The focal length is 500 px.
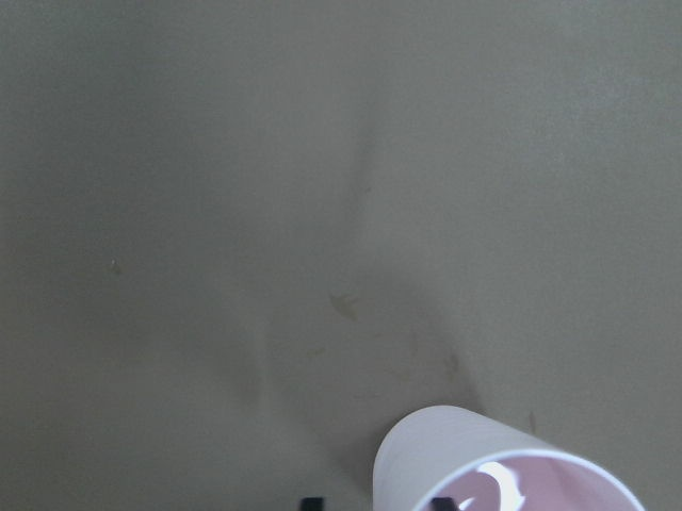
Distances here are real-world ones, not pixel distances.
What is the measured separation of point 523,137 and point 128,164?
16.9 cm

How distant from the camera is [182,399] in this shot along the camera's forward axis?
0.202m

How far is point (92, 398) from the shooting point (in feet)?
0.654

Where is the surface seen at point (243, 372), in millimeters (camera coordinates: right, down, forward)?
(-40, 47, 204)

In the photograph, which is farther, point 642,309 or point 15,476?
point 642,309

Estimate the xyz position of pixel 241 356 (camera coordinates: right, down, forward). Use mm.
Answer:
(-41, 40, 205)

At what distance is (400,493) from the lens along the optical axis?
0.507ft

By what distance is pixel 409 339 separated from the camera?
210 millimetres

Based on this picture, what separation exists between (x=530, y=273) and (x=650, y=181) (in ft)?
0.230

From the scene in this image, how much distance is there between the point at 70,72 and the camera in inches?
8.00

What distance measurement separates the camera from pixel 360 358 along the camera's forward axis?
0.684 ft

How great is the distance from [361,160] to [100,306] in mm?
123

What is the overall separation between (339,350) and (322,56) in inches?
4.93

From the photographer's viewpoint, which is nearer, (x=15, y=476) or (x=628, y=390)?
(x=15, y=476)

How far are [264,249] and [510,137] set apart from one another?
117mm

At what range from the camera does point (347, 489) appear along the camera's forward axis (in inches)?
8.12

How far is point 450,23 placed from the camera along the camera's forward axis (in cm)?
21.7

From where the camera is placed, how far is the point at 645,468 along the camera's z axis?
217 mm

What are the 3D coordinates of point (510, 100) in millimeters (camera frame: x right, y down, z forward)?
(74, -69, 218)

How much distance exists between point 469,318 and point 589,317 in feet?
0.178
